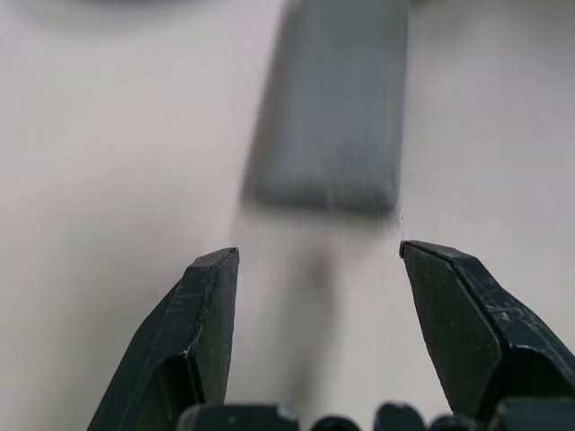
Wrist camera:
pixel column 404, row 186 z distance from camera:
6 inches
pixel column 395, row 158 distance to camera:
6 inches
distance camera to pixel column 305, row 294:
6 inches
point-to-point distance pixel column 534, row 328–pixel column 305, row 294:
4 inches
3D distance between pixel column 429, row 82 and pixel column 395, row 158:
2 inches
